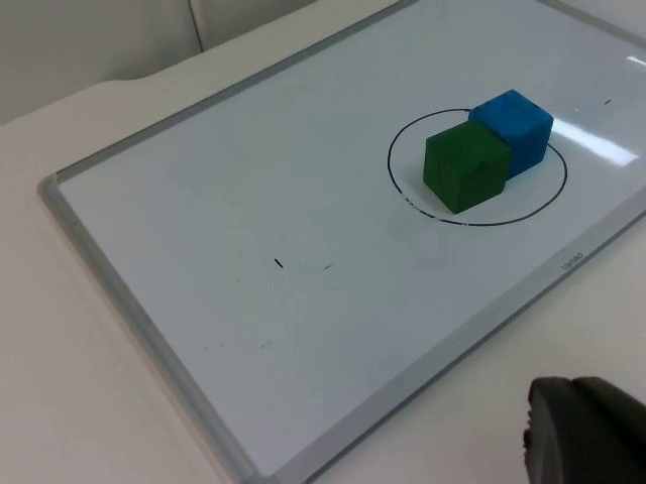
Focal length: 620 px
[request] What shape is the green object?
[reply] The green object is a cube.
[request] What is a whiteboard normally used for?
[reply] It is used for writing or drawing with erasable markers.
[request] How far from the spot at pixel column 440, row 192 is the green cube @ column 467, row 167? (Unit: centimeters)
[reply] 4.3
[request] Quick one: depth of the green cube @ column 467, row 167? (Unit: centimeters)
[reply] 48.8
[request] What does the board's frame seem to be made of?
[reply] Grey metal or plastic
[request] What's the range from the camera to the spot at pixel column 122, row 260? (Unit: centimeters)
[reply] 52.3
